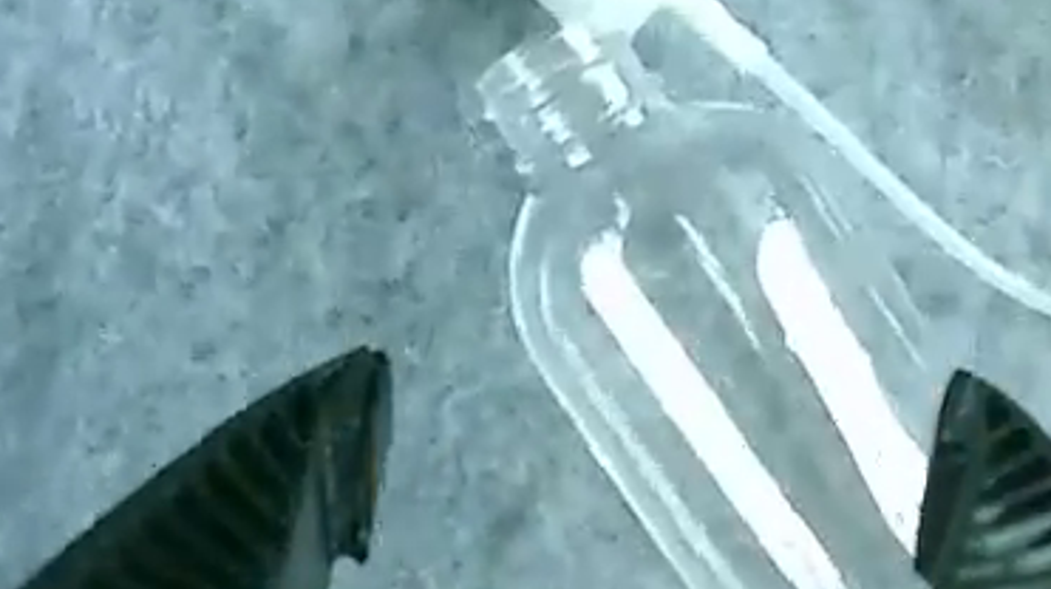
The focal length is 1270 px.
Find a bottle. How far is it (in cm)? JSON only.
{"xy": [720, 341], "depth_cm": 17.6}
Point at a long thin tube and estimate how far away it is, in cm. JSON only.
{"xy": [715, 24], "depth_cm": 16.4}
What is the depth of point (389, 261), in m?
0.163
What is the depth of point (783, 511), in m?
0.177
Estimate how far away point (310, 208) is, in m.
0.160
